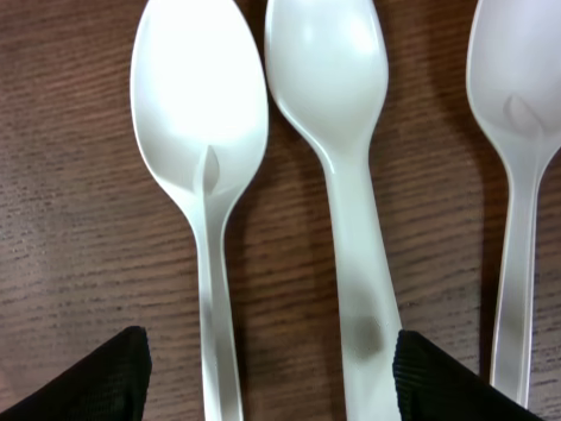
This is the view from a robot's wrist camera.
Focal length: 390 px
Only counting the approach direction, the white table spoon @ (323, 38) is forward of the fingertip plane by 1.6in.
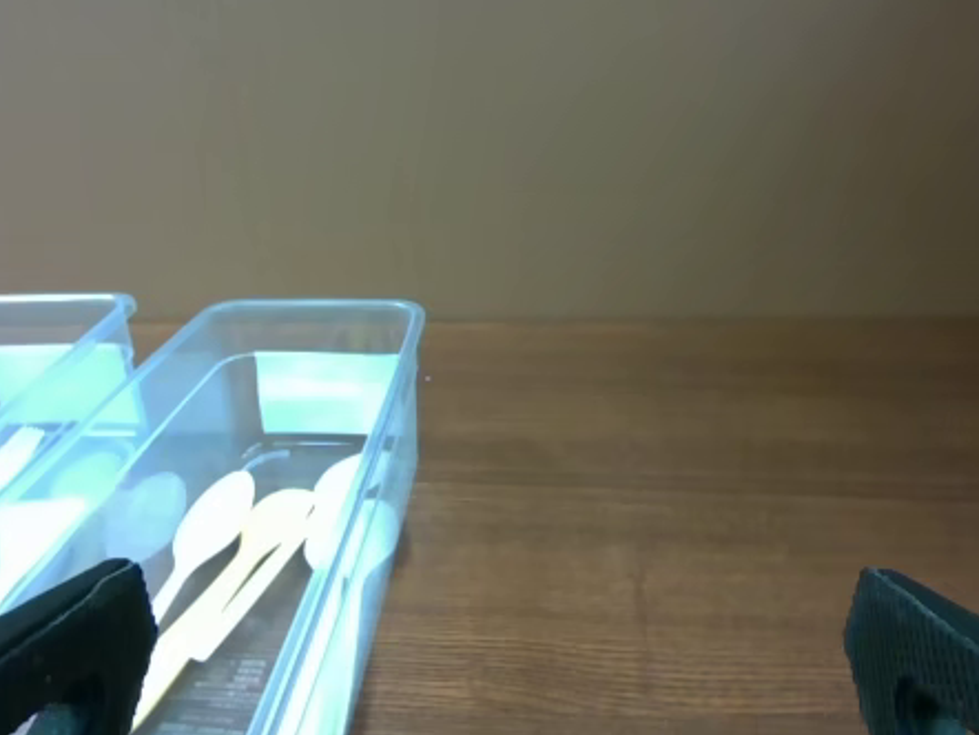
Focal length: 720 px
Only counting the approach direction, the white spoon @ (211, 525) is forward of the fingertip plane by 9.4in.
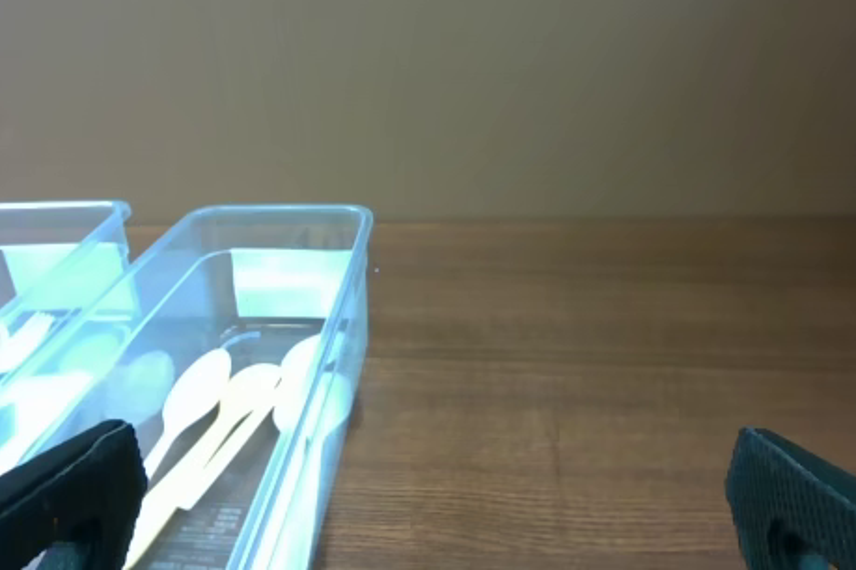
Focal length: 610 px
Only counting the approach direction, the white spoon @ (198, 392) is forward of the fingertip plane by 9.5in.
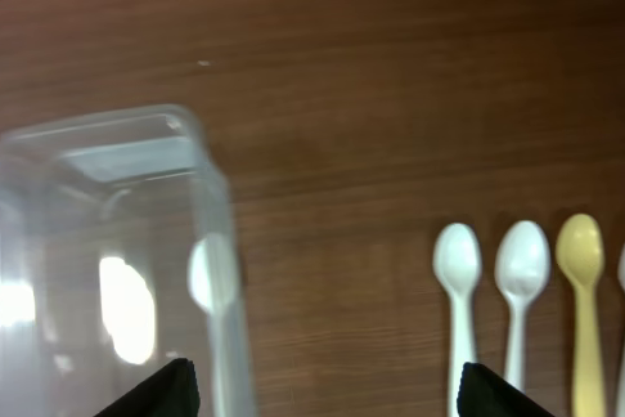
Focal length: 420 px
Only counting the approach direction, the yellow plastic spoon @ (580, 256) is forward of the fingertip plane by 8.2in.
